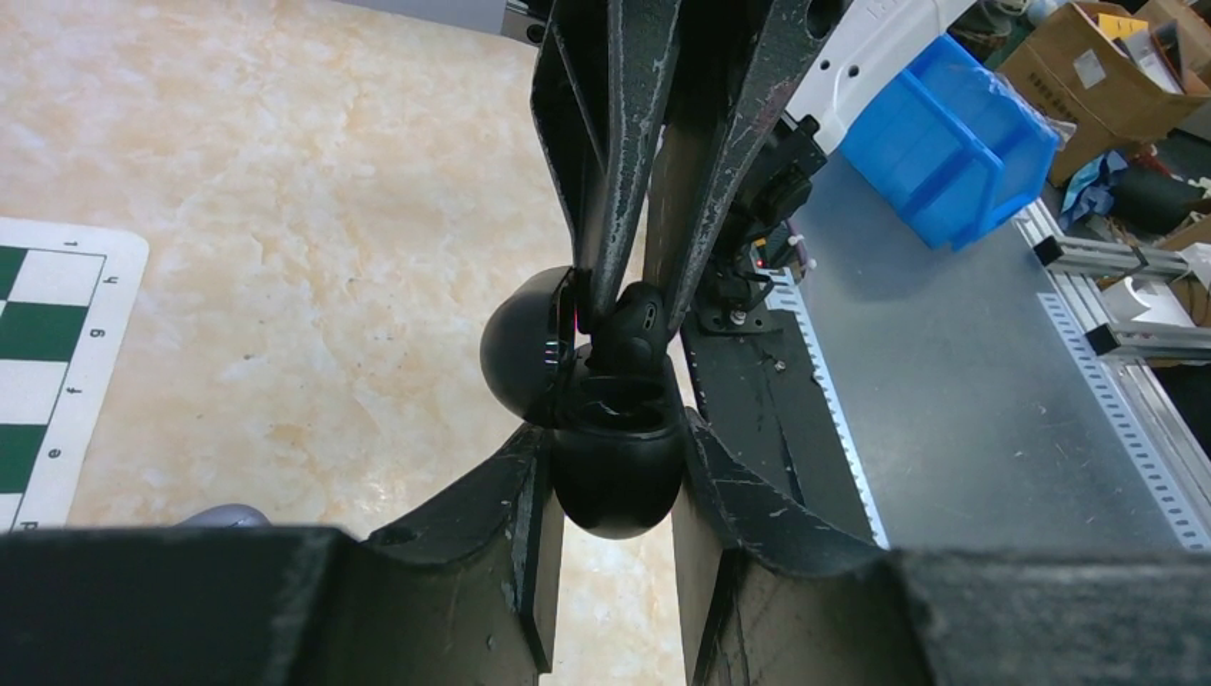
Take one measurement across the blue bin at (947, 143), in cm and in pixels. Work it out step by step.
Physical size ≈ 18.8 cm
Opposite edges: (895, 207), (1011, 91)
Apparent size = sqrt((1011 - 895)^2 + (207 - 91)^2) = 164 px
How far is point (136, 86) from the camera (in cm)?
44.6
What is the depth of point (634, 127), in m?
0.128
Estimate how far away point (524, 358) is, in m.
0.107
